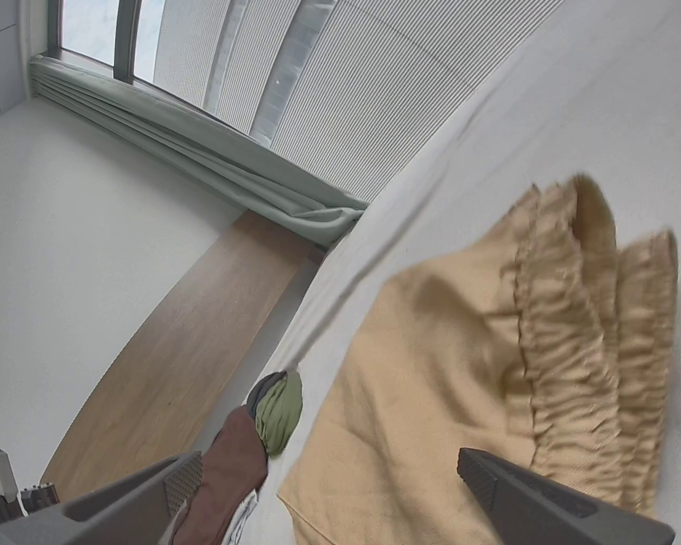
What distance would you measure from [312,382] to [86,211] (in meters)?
1.358

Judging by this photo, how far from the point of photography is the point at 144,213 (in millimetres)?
1124

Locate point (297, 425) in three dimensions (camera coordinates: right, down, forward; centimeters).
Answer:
(-6.0, 21.5, 35.1)

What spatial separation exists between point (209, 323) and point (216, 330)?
0.041 metres

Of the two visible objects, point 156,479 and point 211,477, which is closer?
point 156,479

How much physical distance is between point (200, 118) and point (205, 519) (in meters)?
1.418

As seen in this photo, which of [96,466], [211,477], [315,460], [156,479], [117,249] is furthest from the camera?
[117,249]

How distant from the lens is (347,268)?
720 millimetres

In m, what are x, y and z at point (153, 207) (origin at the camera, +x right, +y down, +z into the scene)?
(-0.885, -0.337, 1.159)

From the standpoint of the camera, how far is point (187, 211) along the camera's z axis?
1.234 meters

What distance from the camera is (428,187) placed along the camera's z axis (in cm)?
50.8

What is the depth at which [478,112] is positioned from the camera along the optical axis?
1.736 feet

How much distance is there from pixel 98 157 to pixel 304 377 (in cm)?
164.4

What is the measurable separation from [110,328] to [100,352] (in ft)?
0.320

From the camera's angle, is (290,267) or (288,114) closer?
(288,114)

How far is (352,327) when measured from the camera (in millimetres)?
402

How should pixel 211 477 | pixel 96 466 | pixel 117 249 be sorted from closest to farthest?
1. pixel 211 477
2. pixel 96 466
3. pixel 117 249

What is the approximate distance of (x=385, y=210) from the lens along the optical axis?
2.534 ft

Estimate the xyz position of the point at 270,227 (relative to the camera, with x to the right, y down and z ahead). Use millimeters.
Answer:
(-348, -230, 1363)

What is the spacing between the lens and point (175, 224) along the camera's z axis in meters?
1.172

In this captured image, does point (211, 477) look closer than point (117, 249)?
Yes

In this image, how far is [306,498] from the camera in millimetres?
144

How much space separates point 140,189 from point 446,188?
55.47 inches
